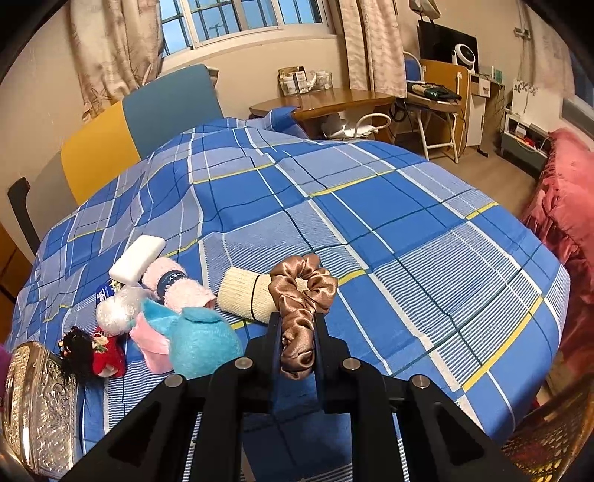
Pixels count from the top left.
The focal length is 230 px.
From this vantage point, how far off is the white fluffy ball seen at (118, 309)?

~19.8 centimetres.

What's the distance from my viewpoint to the blue label seen at (104, 292)?

~24.7 centimetres.

Looking at this photo, would you say the white bar seen at (137, 259) is nearer to the camera than the brown satin scrunchie seen at (303, 296)? Yes or no?

No.

What's the z-distance of the blue plush toy seen at (200, 340) from the camera?

~14.2 centimetres.

Report the depth value at pixel (209, 396).

~5.5 centimetres.

